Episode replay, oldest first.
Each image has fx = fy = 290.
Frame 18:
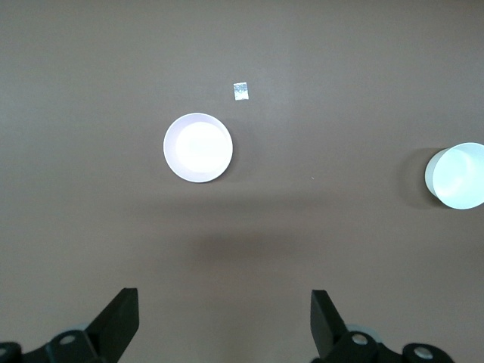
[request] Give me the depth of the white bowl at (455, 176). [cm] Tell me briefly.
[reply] 54.3 cm or so.
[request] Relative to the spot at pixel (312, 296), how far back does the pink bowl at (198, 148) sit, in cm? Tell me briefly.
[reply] Approximately 40.0 cm.
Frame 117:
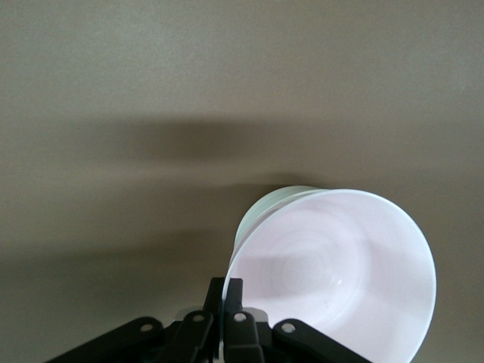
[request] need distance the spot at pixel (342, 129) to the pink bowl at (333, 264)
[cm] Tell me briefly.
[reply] Close to 10.6 cm.
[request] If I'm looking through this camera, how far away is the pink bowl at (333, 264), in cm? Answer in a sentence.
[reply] That's 21.4 cm.
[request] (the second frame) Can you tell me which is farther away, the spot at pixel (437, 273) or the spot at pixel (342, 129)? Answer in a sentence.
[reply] I'd go with the spot at pixel (437, 273).
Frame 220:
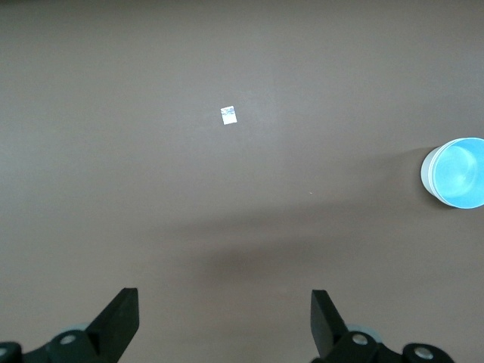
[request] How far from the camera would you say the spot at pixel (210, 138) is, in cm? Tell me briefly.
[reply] 54.0 cm or so.
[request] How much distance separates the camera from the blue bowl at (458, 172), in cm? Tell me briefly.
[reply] 52.8 cm or so.
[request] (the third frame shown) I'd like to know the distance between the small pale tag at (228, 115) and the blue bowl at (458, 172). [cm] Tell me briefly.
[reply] approx 43.1 cm
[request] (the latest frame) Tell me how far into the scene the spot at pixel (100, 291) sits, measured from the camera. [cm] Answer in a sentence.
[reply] The spot at pixel (100, 291) sits about 57.2 cm away.
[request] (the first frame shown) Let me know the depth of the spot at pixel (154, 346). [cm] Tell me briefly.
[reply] 61.0 cm.
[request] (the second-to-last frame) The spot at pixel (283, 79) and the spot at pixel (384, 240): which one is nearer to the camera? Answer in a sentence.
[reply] The closer one is the spot at pixel (384, 240).
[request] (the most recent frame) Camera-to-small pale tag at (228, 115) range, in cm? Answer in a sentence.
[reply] The depth is 53.6 cm.
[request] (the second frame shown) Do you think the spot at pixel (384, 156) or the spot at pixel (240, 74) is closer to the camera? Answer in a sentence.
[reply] It looks like the spot at pixel (240, 74) is nearer.
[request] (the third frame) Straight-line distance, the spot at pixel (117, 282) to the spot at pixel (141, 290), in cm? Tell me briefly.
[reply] Estimated: 4.8 cm.
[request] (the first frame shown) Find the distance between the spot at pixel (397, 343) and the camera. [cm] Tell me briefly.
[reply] Roughly 60.7 cm from the viewpoint.
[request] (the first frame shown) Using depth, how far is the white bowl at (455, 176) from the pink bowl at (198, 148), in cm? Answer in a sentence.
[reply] My estimate is 48.3 cm.
